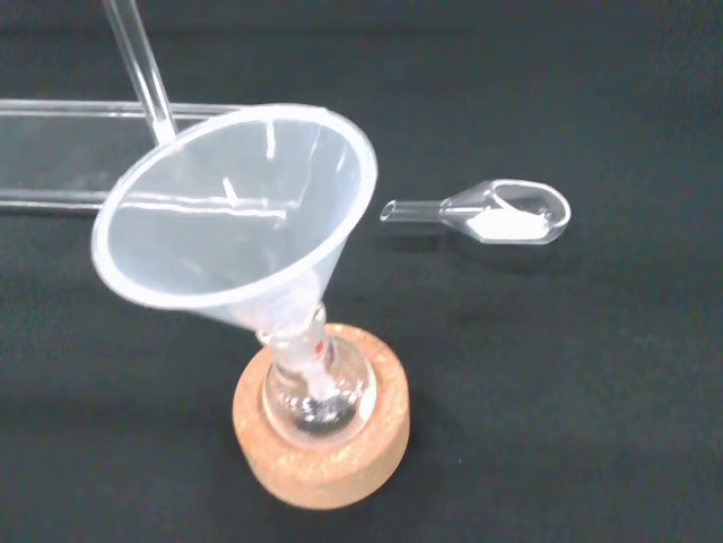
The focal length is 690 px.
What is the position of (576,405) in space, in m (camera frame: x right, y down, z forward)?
(0.102, 0.064, 0.335)

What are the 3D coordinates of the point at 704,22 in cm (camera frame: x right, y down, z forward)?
(26.1, -19.3, 53.4)

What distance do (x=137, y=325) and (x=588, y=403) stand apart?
0.241 metres

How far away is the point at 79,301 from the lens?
1.303 feet

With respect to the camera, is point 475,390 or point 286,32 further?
point 286,32

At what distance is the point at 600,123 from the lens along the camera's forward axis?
0.465 m

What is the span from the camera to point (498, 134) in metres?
0.467

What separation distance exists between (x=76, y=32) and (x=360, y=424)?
0.466 m

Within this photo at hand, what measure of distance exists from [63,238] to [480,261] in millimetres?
256

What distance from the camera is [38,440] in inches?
13.46

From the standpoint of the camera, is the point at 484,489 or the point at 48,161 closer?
the point at 484,489

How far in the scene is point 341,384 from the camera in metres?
0.287

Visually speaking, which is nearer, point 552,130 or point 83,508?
point 83,508

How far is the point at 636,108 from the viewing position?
0.473 meters

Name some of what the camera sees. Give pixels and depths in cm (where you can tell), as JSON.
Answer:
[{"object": "cork ring", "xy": [322, 458]}, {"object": "funnel", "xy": [238, 216]}, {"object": "black bench cloth", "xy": [633, 430], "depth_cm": 32.5}]

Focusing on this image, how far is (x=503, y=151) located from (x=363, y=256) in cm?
12.7

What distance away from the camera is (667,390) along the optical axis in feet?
1.104

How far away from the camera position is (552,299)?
376mm
